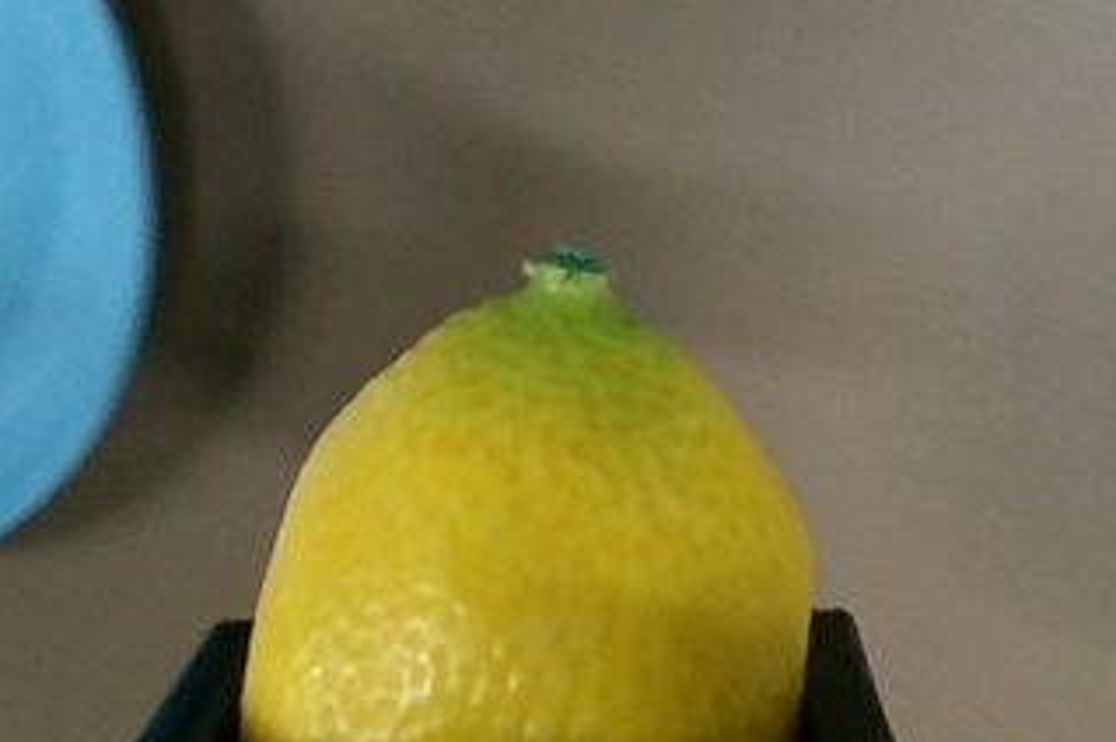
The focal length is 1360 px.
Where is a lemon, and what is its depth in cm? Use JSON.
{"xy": [530, 649], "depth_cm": 11.5}
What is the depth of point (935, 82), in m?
0.249
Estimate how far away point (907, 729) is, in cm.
29.2
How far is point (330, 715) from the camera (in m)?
0.118
